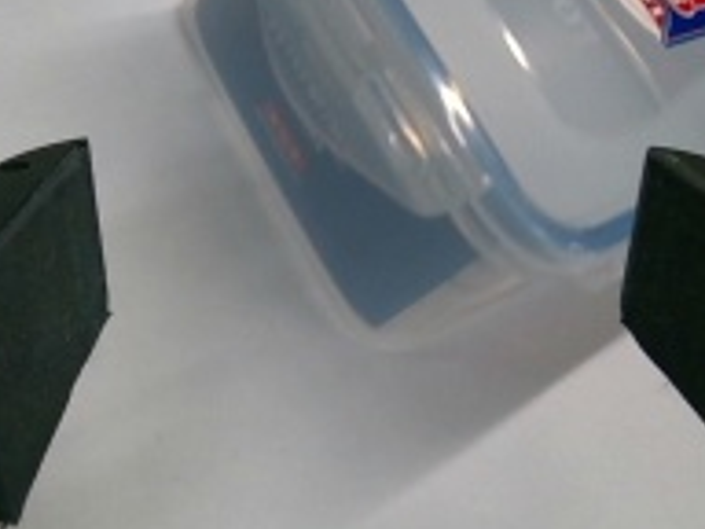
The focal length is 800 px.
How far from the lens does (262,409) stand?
175mm

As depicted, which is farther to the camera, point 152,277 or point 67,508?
point 152,277

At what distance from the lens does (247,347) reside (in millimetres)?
179

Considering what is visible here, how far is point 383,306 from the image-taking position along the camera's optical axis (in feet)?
0.598

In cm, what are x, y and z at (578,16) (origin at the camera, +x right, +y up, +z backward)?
(5.0, 5.5, -17.6)

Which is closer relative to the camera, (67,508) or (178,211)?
(67,508)

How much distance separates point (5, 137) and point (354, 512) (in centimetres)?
11.2

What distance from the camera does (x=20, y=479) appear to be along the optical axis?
77 mm

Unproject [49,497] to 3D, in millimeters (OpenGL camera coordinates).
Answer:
(-55, -42, -145)

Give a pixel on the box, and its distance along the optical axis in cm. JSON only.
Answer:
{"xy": [490, 53], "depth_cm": 15.6}

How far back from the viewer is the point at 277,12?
0.166m

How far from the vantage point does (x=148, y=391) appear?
163 millimetres

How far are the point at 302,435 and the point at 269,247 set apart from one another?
46mm

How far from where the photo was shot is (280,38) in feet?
0.556

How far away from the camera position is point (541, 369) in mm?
221

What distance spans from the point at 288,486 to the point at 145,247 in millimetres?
61
